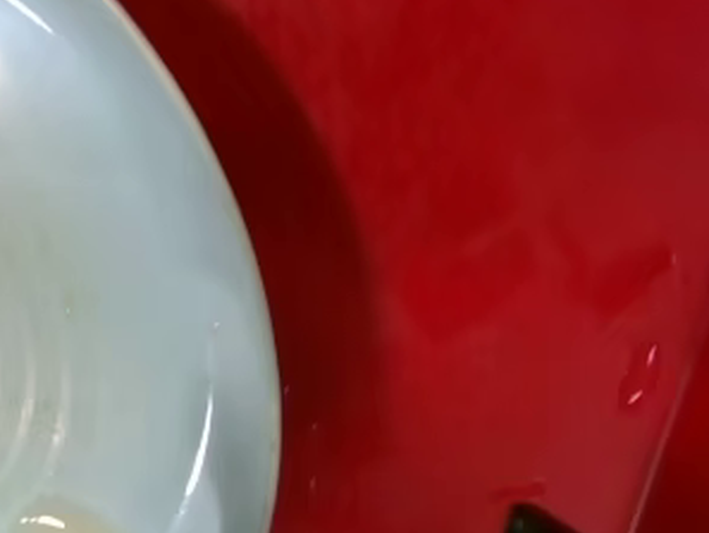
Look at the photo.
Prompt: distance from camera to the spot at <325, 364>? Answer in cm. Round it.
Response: 13

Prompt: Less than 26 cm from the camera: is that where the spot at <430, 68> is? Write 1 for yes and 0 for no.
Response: 1

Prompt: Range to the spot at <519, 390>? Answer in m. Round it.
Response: 0.13

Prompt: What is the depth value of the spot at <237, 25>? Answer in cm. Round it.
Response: 12

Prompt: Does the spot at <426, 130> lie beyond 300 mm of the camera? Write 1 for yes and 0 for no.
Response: 0

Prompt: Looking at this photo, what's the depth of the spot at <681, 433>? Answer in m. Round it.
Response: 0.13

